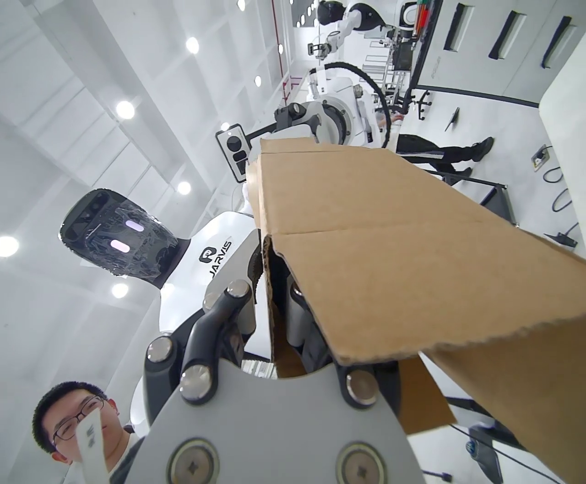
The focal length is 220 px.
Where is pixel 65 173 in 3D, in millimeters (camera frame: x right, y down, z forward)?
(-3262, -947, 3066)

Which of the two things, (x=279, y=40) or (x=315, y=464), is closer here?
(x=315, y=464)

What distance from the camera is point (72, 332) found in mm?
3469

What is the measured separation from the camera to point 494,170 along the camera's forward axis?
5.323 ft

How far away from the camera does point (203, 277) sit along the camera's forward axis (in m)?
0.376

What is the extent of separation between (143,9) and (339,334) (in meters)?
5.582

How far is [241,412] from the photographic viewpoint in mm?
53

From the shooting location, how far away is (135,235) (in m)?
0.456

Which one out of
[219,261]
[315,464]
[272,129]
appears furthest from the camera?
[219,261]

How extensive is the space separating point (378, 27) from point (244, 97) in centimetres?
433.7

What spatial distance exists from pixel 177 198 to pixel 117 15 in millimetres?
3036

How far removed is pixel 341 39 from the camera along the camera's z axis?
1440 millimetres

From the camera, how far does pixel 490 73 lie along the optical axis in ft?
2.019

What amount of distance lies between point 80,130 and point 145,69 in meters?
1.507

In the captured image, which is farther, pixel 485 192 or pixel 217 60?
pixel 217 60

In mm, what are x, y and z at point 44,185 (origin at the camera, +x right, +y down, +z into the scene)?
(-3365, -724, 2852)

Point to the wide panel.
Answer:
[389, 257]

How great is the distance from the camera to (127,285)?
420.7cm
